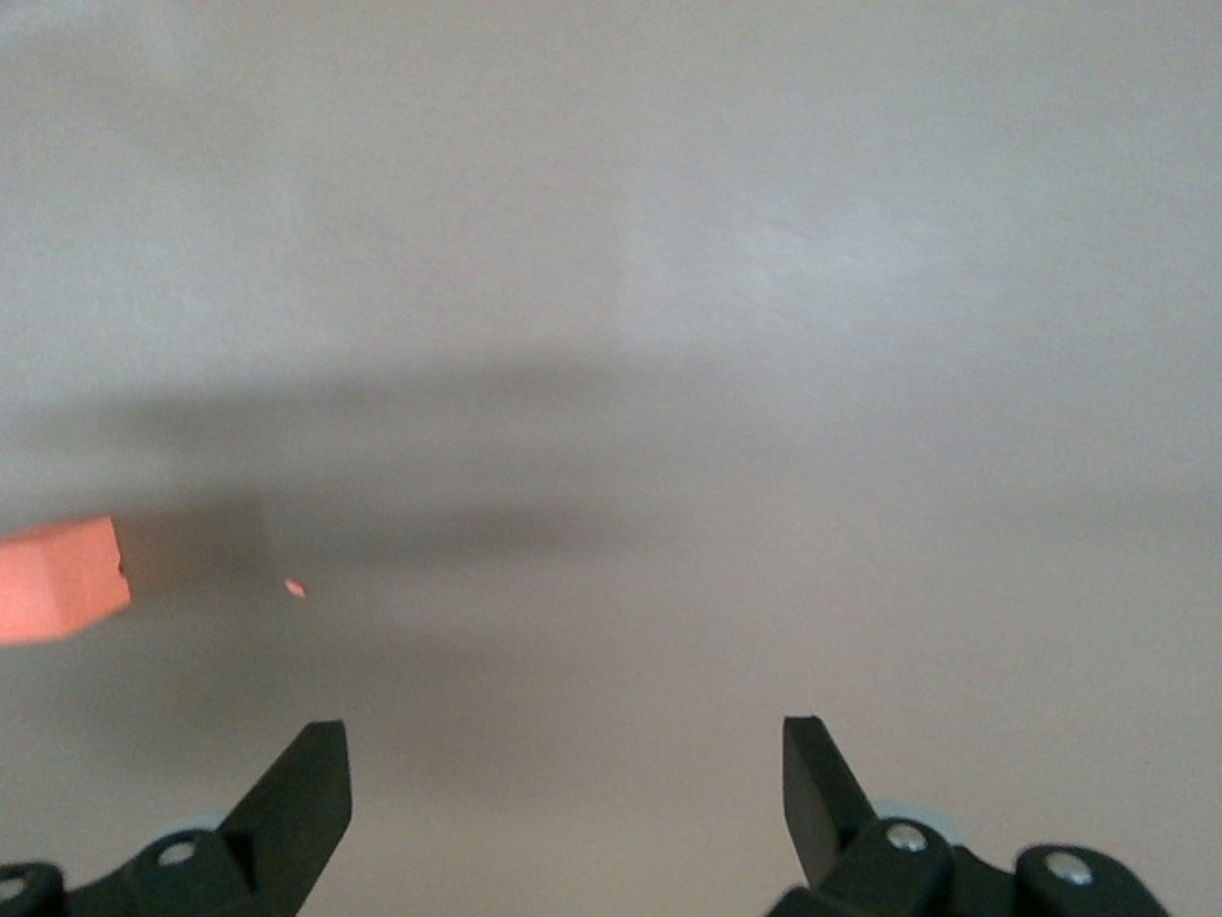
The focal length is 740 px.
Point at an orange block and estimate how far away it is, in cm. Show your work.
Pixel: (62, 577)
Edge pixels: (51, 526), (67, 634)
Size in pixels = sqrt((67 - 51)**2 + (634 - 526)**2) = 109 px
Real size ~ 7.3 cm
Depth = focal length * real size / size in pixels = 740 * 7.3 / 109 = 49.6 cm
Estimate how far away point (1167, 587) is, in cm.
47.1
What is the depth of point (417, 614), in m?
0.519
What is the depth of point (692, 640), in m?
0.505
